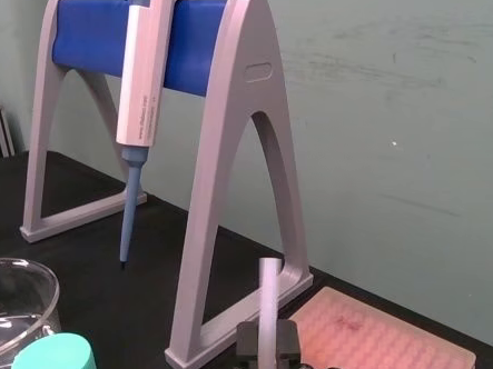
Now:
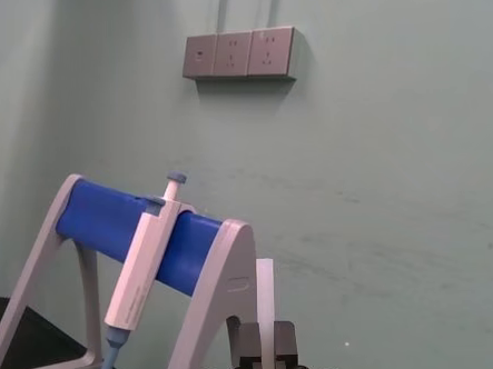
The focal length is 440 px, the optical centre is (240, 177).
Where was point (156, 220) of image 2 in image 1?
[147, 12]
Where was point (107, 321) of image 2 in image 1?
[119, 140]
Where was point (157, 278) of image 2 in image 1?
[165, 85]
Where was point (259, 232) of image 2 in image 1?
[287, 39]
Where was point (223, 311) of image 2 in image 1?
[245, 108]
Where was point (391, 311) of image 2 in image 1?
[444, 100]
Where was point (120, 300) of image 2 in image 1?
[128, 115]
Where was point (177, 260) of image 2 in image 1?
[184, 59]
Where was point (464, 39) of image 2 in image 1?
out of view
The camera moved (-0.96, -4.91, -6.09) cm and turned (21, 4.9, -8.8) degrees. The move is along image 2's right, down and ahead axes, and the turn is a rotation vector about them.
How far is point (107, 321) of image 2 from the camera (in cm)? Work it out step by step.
Match in image 1: (119, 140)
Lens distortion: small
With the camera's turn undone = (119, 140) rotated by (-21, -4.9, 8.8) degrees = (68, 283)
Shift in x = 68 − 107 = -39 px
Pixels from centre = 68 − 240 = -172 px
Depth = (focal length × move right − pixels from centre × move ahead) / shift = (440 × (-0.96) − (-172) × (-6.09)) / (-39) = (-422.4 − 1047.48) / (-39) = -1469.88 / (-39) = 37.7 cm
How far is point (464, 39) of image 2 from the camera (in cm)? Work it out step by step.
Match in image 1: out of view, so can't triangulate
Depth by eye ≈ 62.7 cm
